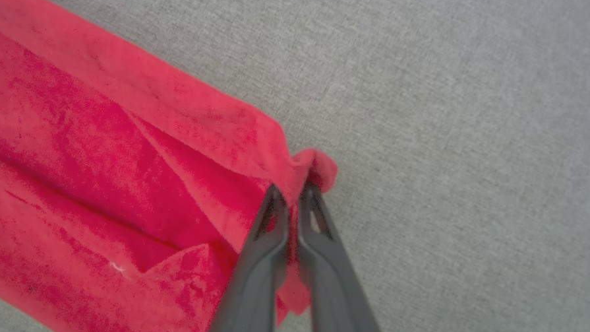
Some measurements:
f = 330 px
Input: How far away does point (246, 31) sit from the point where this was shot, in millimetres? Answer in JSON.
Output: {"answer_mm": 187}
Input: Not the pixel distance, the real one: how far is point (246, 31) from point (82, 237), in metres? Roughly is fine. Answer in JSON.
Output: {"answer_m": 0.14}
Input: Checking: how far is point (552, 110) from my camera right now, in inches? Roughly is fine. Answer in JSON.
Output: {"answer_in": 8}
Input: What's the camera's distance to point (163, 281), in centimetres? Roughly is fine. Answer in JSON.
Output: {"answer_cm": 16}
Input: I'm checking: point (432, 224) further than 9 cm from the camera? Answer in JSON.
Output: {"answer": true}
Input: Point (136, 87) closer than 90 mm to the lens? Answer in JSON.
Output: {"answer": false}
